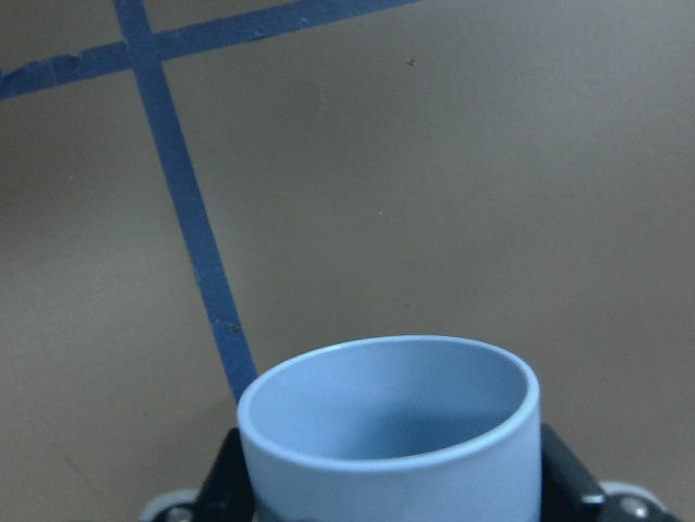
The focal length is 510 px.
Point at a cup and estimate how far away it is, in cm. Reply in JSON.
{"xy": [406, 429], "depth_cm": 17.0}
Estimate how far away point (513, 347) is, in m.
0.19
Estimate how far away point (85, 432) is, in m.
0.17
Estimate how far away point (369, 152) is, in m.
0.19
